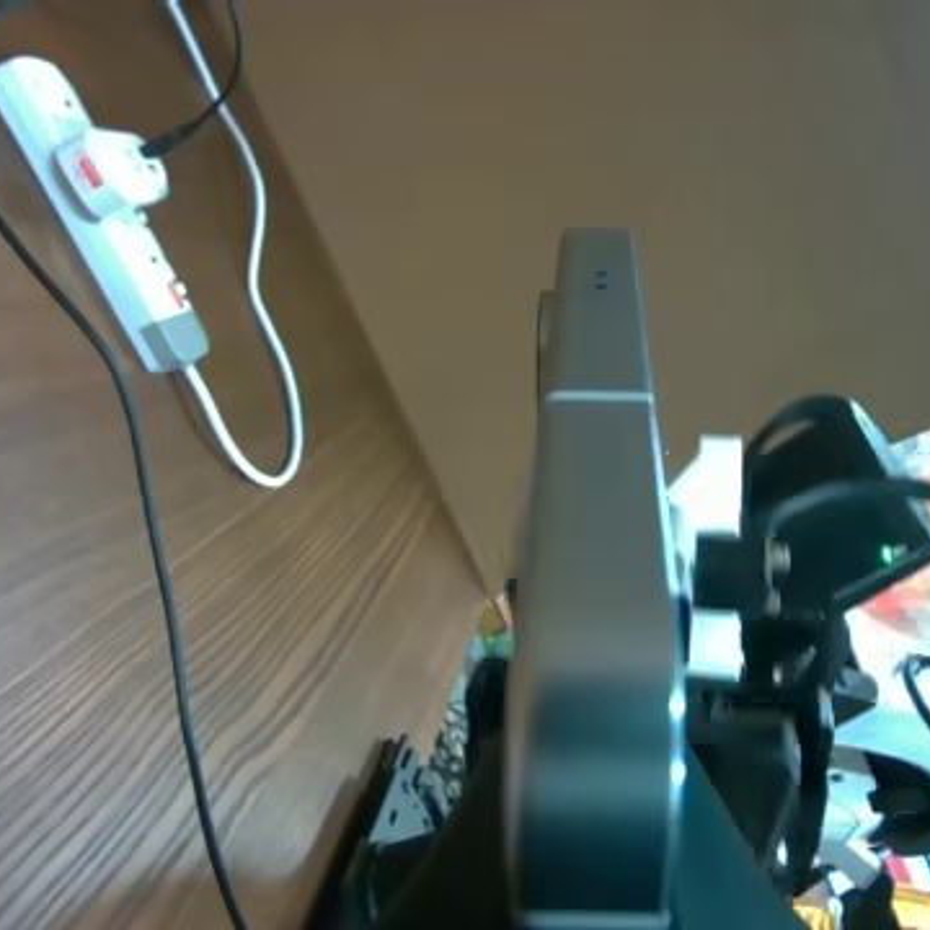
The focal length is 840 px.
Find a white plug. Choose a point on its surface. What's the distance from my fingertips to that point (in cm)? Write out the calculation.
Where the fingertips would meet: at (579, 763), depth ~ 9.5 cm
White plug: at (117, 179), depth ~ 50.8 cm
Forward = object depth - fingertip depth = 50.8 - 9.5 = 41.3 cm
Right of the fingertips ~ -28.7 cm
Down from the fingertips ~ -21.0 cm
Total distance = sqrt(forward**2 + right**2 + down**2) = sqrt(41.3**2 + (-28.7)**2 + (-21.0)**2) = 54.5 cm
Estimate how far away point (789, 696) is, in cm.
23.8
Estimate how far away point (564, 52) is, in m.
0.873
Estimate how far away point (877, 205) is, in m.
0.905
